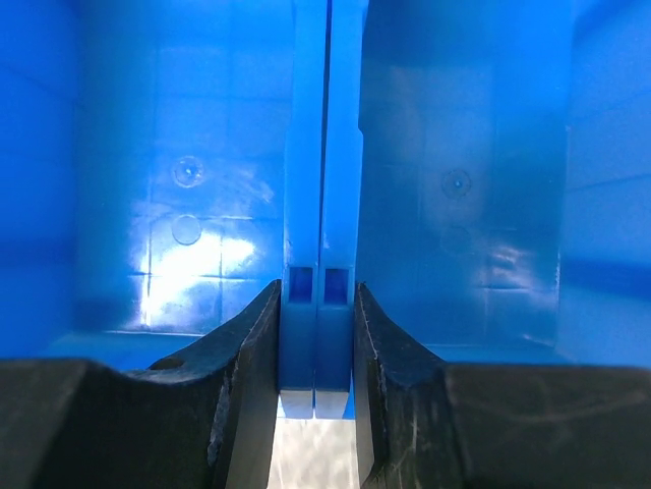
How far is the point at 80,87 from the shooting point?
214 millimetres

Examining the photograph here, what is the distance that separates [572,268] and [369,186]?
0.396 feet

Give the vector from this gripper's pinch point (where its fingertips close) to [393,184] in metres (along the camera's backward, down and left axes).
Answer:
(-0.074, -0.051, -0.039)

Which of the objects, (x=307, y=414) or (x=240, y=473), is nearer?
(x=240, y=473)

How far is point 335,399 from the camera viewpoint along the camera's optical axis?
12.8cm

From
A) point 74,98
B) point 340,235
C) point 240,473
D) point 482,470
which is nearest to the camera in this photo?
point 482,470

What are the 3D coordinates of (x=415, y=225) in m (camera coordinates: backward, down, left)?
(-0.225, -0.010, -0.046)

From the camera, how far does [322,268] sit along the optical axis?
121 mm

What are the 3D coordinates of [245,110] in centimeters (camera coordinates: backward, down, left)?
(-22.3, -7.4, 4.9)

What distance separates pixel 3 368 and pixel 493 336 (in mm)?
230

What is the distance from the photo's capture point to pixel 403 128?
0.726ft

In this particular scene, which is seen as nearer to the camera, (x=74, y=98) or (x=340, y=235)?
(x=340, y=235)

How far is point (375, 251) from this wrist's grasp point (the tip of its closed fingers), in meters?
0.082

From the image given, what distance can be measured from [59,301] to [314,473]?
17.0 cm

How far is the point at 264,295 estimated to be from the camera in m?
0.125

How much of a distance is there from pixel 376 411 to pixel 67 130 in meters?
0.225

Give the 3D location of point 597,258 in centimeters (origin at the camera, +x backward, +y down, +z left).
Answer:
(-20.1, 0.8, -13.4)

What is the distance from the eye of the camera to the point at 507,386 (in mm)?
32

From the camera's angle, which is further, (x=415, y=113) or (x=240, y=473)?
(x=415, y=113)

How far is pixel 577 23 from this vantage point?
0.216 meters

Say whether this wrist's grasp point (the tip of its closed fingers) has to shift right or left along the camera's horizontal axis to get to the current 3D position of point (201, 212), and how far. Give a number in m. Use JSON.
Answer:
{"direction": "left", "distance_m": 0.068}

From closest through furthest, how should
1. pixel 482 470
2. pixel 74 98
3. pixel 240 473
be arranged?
1. pixel 482 470
2. pixel 240 473
3. pixel 74 98

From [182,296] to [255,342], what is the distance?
5.98 inches

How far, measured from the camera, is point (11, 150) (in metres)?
0.173

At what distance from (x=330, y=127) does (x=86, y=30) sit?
0.179 m

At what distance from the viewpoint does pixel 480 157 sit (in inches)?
8.86

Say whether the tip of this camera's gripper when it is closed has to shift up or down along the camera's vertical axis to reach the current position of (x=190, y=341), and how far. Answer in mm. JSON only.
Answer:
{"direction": "down", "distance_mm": 34}
